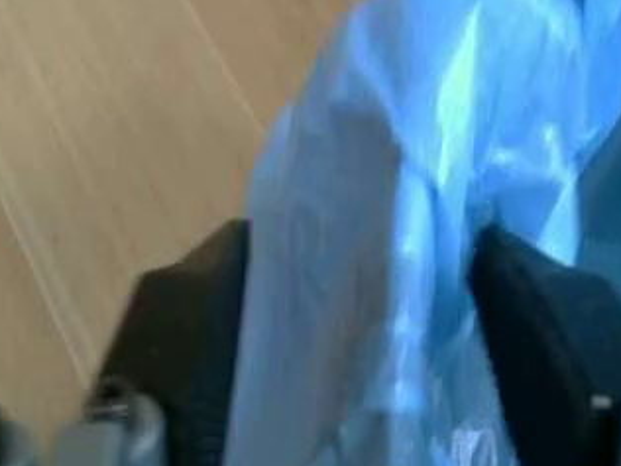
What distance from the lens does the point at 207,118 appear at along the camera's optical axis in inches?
14.35

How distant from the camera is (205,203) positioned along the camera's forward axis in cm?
34.8

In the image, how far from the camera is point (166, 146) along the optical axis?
0.36m

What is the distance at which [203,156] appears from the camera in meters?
0.36

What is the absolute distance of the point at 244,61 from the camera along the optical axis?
0.38 meters

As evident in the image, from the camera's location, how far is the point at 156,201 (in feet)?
1.14

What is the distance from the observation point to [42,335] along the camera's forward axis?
0.32m

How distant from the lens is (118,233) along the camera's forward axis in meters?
0.34

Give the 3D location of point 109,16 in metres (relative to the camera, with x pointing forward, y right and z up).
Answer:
(0.382, -0.120, 0.096)

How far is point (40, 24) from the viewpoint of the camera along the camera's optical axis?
1.241 ft
